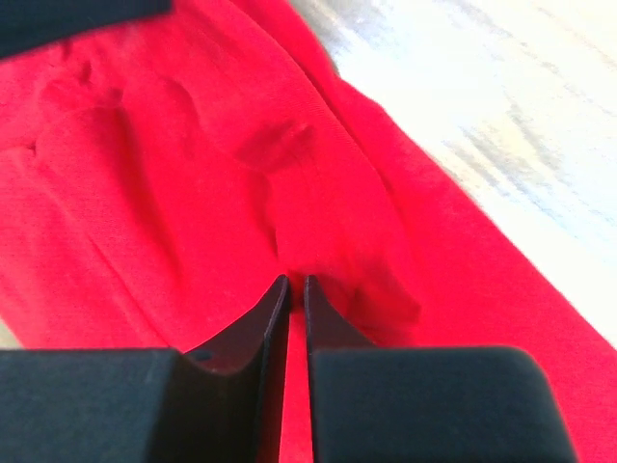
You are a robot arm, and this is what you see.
Point <451, 232> and point <178, 219> differ in depth, and the closer of them is point <451, 232>.
Point <234, 169> and point <523, 101> differ in depth, and the closer of them is point <523, 101>.
Point <439, 299> is at a depth of 0.140 metres.
The range from the camera to point <352, 162> is 0.145 metres.
Along the camera's viewing axis, point <462, 245> is 0.139 metres out.
The estimated distance from point <234, 169> to point <462, 245> is 0.095 metres.
The distance separating point <439, 299> and point <178, 219> is roughly 0.114 metres.
